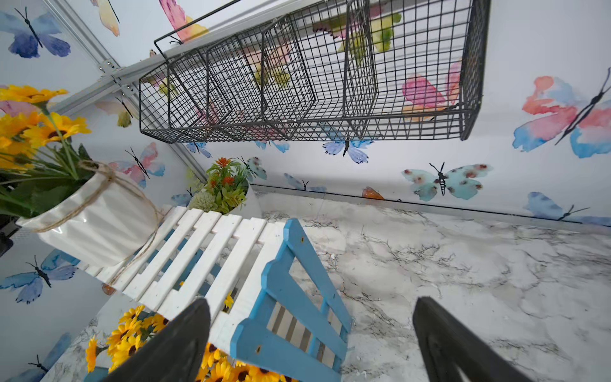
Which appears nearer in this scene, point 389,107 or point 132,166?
point 389,107

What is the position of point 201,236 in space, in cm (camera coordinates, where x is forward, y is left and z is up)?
(22.5, 11.1, -4.6)

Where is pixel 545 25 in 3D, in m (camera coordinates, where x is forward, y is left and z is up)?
(0.246, -0.275, 0.177)

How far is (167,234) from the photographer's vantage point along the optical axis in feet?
0.821

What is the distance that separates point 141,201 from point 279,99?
12.41 inches

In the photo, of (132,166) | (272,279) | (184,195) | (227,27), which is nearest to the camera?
(272,279)

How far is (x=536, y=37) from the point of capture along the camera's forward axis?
0.837 ft

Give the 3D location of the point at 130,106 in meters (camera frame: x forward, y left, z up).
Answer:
(0.658, 0.545, 0.239)

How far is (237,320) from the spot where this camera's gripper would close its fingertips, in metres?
0.088

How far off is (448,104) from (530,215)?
288 millimetres

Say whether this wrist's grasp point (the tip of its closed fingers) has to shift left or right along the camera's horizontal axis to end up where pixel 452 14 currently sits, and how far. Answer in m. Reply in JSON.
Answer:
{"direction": "right", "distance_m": 0.178}

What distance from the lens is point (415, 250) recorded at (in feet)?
1.395

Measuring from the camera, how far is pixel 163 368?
0.070 meters

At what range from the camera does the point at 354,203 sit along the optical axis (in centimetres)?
55.1

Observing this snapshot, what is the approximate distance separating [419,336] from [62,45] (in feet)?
2.869

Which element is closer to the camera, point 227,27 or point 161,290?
point 161,290

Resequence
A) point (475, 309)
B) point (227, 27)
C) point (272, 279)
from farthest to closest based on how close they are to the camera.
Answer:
point (227, 27)
point (475, 309)
point (272, 279)

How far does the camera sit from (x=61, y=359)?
0.518 m

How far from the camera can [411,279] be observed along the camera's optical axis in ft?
1.293

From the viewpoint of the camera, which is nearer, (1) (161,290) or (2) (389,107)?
(1) (161,290)

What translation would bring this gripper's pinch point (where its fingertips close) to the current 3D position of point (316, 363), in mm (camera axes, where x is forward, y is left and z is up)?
(146, -10, -132)

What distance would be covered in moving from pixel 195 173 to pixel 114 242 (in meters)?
0.664

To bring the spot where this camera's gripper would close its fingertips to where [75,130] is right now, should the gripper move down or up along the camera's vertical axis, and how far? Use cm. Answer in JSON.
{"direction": "up", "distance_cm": 10.0}

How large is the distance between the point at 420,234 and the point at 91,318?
92.2cm

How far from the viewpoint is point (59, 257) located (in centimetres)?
56.3

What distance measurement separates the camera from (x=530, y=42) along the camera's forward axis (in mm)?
260

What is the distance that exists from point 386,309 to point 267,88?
1.492ft
